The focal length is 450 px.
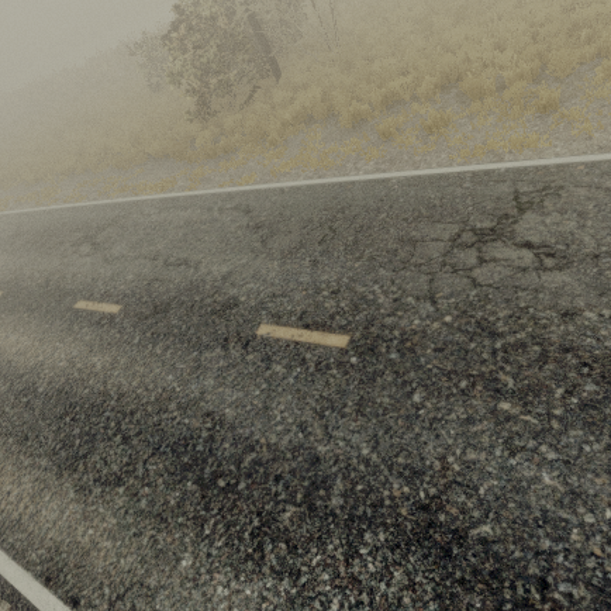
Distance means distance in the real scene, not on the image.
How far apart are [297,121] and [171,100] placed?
9.14 m

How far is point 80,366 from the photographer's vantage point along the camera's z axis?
800cm

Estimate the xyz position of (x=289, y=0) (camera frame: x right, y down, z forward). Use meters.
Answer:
(-0.55, -11.29, 16.13)

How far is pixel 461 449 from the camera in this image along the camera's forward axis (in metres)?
4.09

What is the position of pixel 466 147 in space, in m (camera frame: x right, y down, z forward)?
(2.90, -2.84, 7.62)

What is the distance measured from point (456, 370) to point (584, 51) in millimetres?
7340

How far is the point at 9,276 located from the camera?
12.4m

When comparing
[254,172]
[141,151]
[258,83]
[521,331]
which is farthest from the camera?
[141,151]

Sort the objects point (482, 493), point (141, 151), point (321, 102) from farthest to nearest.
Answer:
point (141, 151), point (321, 102), point (482, 493)

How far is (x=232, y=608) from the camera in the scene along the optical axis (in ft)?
14.1

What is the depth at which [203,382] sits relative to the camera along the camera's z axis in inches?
249

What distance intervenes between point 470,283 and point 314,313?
2.11m

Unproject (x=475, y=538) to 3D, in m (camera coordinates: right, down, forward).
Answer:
(1.38, 1.86, 3.61)

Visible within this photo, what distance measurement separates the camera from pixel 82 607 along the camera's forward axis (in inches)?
201

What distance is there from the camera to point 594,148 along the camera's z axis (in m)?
6.06

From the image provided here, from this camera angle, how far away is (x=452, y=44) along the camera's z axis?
1057cm

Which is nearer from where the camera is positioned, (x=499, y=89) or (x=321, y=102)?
(x=499, y=89)

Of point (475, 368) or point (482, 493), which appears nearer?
point (482, 493)

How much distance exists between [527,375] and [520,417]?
44 centimetres

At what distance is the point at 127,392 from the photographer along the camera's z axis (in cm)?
697

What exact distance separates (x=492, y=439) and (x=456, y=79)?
8772 millimetres

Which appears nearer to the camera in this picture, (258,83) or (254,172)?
(254,172)

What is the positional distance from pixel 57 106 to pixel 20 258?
22.5 meters
